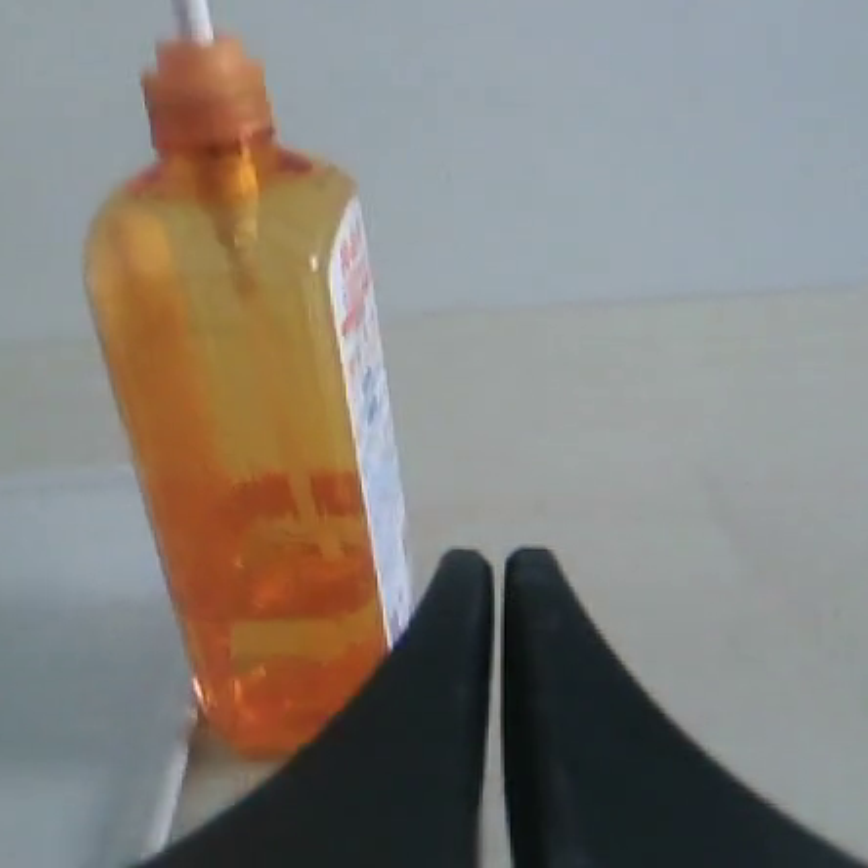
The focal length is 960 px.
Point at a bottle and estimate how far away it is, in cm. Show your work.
Position in the image: (262, 438)
Edges: (107, 362), (377, 321)
Apparent size = sqrt((377 - 107)**2 + (362 - 321)**2) = 273 px
Actual size ~ 8.4 cm
Distance from the camera = focal length * actual size / apparent size = 960 * 8.4 / 273 = 29.5 cm
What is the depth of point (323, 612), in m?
0.332
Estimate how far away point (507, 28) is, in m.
0.607
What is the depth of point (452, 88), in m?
0.623
